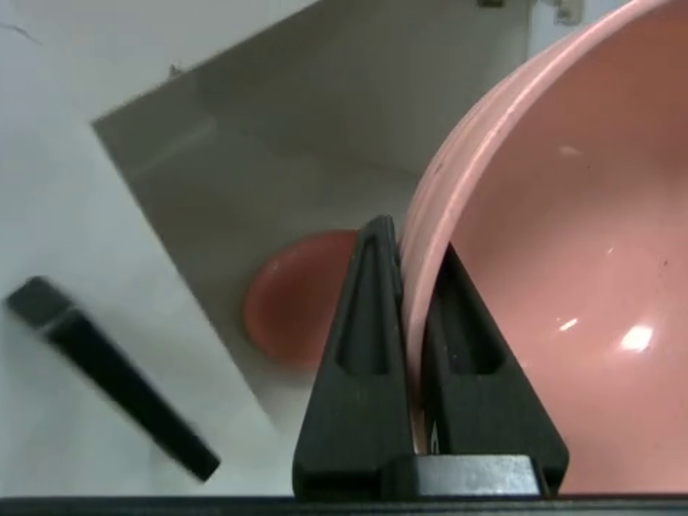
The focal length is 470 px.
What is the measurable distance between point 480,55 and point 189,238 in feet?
1.277

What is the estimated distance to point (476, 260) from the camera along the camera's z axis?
151mm

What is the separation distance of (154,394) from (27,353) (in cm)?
4.1

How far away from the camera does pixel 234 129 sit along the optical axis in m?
0.718

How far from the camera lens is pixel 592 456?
0.148 m

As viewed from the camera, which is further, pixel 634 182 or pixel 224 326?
pixel 224 326

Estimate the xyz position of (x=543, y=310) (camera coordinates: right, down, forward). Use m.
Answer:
(0.072, 0.019, 0.165)

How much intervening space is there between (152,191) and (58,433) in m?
0.575

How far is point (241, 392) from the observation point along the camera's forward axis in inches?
8.96

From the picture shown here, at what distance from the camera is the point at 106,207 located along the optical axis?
0.145m

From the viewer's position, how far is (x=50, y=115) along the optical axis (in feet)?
0.411

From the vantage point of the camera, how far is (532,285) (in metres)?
0.162

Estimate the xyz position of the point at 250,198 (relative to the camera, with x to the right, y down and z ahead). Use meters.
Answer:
(-0.124, -0.079, 0.650)

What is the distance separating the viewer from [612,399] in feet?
0.521

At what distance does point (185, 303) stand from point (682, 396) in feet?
0.589

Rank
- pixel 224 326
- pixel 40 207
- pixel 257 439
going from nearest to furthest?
pixel 40 207 → pixel 257 439 → pixel 224 326

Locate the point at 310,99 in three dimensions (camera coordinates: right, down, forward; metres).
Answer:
(-0.040, -0.201, 0.609)

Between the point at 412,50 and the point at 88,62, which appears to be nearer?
the point at 88,62

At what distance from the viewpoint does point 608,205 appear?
158mm

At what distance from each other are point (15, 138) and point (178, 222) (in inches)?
20.81

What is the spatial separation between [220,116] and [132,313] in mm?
614

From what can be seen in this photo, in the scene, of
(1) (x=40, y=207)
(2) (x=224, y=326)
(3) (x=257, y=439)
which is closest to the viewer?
(1) (x=40, y=207)
